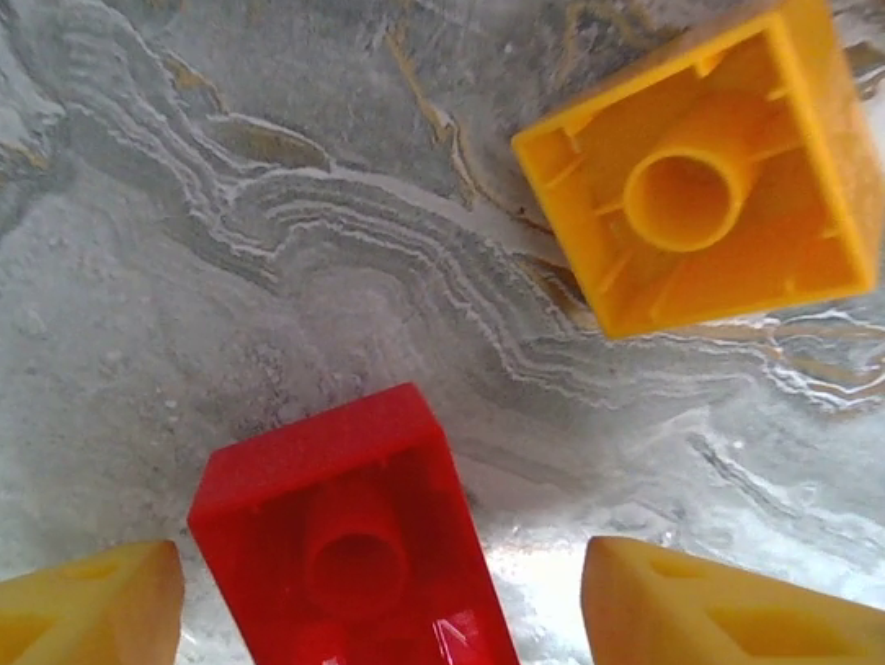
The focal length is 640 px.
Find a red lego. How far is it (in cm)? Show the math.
Position in the image: (332, 525)
Edges: (240, 629), (481, 551)
Apparent span = √((481 - 240)² + (629 - 551)²) = 253 px
True span ≈ 3.2 cm
Distance from the camera = focal length · true span / apparent span = 640 · 3.2 / 253 = 8.1 cm
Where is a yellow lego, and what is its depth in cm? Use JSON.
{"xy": [709, 187], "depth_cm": 7.7}
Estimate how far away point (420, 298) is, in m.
0.10
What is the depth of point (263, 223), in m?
0.09
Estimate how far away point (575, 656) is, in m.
0.11
